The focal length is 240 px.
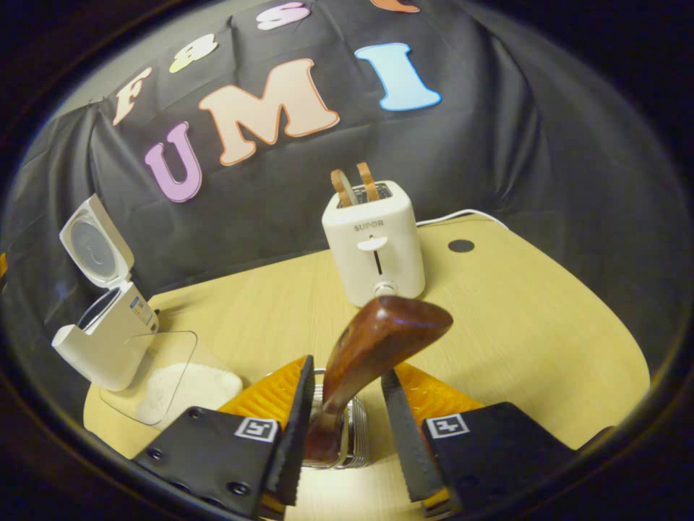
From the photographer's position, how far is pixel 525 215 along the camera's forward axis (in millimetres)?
549

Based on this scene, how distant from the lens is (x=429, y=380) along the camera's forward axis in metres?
0.106

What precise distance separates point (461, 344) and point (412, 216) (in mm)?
197

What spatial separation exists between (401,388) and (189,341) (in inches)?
19.04

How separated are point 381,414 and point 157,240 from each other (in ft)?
3.320

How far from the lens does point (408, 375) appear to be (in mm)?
114

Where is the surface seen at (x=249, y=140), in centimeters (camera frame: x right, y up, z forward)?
(-28.3, 39.8, 54.9)

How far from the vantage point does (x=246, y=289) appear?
1.764 feet

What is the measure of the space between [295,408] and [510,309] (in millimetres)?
306

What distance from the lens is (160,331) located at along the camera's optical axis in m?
0.453

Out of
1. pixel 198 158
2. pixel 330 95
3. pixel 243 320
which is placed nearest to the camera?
pixel 243 320

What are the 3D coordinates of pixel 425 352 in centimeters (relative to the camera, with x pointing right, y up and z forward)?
(9.6, -12.7, 25.2)

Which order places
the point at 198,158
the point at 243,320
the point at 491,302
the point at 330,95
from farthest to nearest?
the point at 198,158
the point at 330,95
the point at 243,320
the point at 491,302

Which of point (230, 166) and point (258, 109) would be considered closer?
point (258, 109)

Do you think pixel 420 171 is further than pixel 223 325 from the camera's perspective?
Yes

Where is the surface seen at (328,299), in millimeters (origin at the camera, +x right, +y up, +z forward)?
(-33, -80, 412)

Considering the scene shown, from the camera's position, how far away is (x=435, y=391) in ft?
0.308

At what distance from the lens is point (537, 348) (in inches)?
7.40

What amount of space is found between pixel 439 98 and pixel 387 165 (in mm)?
282

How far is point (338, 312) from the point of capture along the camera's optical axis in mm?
370

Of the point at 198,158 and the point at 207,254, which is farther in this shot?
the point at 207,254

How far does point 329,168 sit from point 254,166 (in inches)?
8.81

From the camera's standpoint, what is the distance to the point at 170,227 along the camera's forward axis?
0.697 meters
